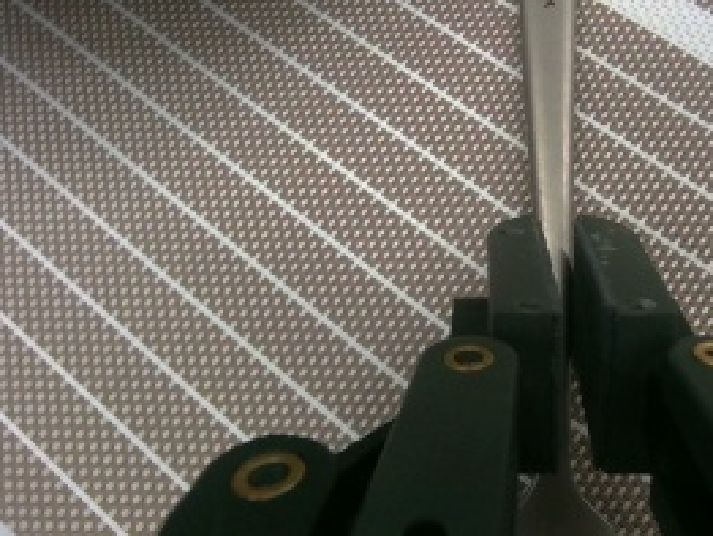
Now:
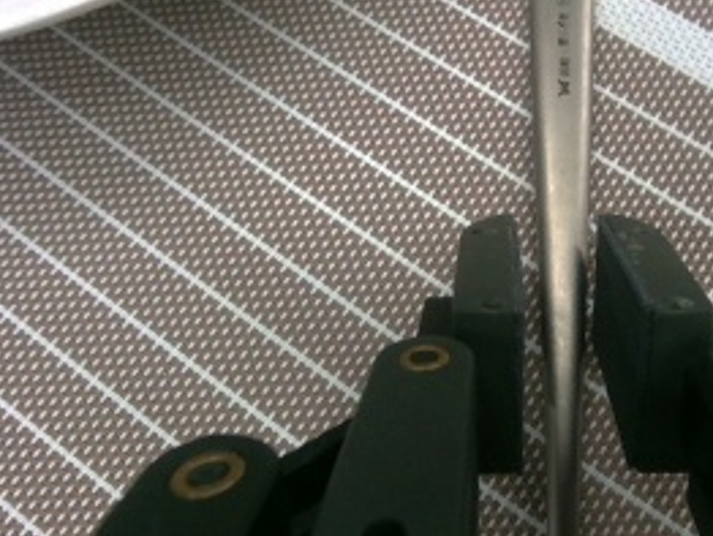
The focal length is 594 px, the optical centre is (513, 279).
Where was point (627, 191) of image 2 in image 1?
[631, 164]
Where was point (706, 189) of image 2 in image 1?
[709, 165]
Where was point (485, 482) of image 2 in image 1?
hidden
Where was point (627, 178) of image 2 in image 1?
[632, 151]
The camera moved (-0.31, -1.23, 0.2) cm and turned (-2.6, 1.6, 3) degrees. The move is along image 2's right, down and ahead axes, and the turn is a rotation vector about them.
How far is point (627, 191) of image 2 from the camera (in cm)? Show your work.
Same point in image 1: (631, 164)
Lens distortion: small
Without the rotation = (631, 164) rotated by (2.6, -1.6, -3) degrees = (608, 131)
Disparity in y = 131 - 191 = -60 px
Pixels from centre = 131 - 279 = -148 px
Depth = (focal length * move down - pixels from centre * move ahead) / disparity = (594 * (-1.23) - (-148) * 0.2) / (-60) = (-730.62 - (-29.6)) / (-60) = -701.02 / (-60) = 11.7 cm
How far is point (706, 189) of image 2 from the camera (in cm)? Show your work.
Same point in image 1: (709, 165)
Lens distortion: small
Without the rotation = (709, 165) rotated by (2.6, -1.6, -3) degrees = (686, 128)
Disparity in y = 128 - 189 = -61 px
Pixels from centre = 128 - 279 = -151 px
Depth = (focal length * move down - pixels from centre * move ahead) / disparity = (594 * (-1.23) - (-151) * 0.2) / (-61) = (-730.62 - (-30.2)) / (-61) = -700.42 / (-61) = 11.5 cm
